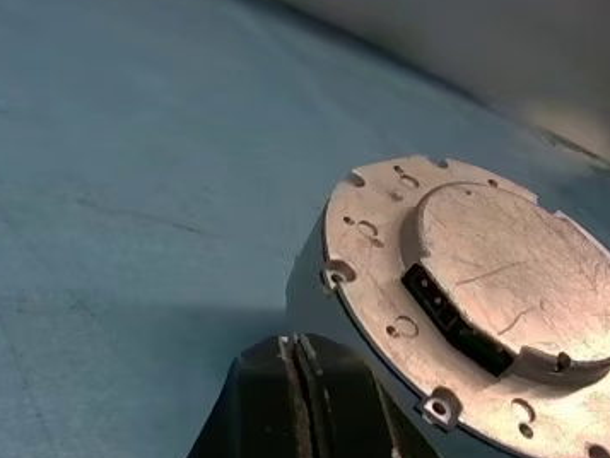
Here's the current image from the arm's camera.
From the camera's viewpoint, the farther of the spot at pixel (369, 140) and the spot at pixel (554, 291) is the spot at pixel (369, 140).
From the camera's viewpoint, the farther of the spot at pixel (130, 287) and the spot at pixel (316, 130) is the spot at pixel (316, 130).
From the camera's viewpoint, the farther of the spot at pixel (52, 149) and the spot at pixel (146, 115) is the spot at pixel (146, 115).
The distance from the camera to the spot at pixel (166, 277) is 19.4 cm.
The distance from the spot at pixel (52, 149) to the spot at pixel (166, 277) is 6.0 cm.
